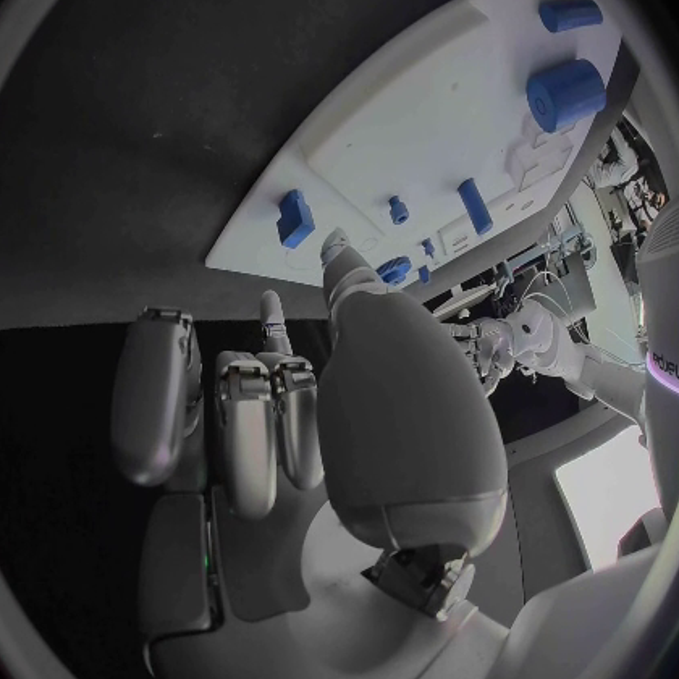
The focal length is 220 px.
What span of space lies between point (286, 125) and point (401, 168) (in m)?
0.073

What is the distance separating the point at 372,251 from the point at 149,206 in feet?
0.722

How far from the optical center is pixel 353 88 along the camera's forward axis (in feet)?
0.244

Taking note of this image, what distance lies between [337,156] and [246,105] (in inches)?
1.95

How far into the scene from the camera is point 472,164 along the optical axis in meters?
0.129

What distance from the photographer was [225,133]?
79mm

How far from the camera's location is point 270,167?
104 millimetres

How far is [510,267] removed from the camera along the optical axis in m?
1.142

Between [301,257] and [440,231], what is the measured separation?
0.597 ft

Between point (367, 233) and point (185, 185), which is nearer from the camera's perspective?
point (185, 185)

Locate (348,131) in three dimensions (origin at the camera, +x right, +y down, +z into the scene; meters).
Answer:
(0.006, -0.078, 0.084)

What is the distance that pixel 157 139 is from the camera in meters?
0.061

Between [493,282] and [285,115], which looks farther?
[493,282]

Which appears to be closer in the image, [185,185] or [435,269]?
[185,185]

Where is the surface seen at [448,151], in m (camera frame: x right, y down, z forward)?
(0.073, -0.097, 0.112)

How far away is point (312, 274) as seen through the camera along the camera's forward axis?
245 millimetres

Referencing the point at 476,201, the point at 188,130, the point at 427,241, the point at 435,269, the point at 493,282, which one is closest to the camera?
the point at 188,130

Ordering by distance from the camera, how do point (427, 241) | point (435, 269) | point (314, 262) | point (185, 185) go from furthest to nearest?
1. point (435, 269)
2. point (427, 241)
3. point (314, 262)
4. point (185, 185)

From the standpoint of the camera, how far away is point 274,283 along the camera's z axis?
0.240 meters

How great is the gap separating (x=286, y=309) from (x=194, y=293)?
160 millimetres

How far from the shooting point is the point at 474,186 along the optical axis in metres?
0.145

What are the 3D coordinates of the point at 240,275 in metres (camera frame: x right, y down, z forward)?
(-0.099, -0.051, 0.198)

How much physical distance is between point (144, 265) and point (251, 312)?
169mm
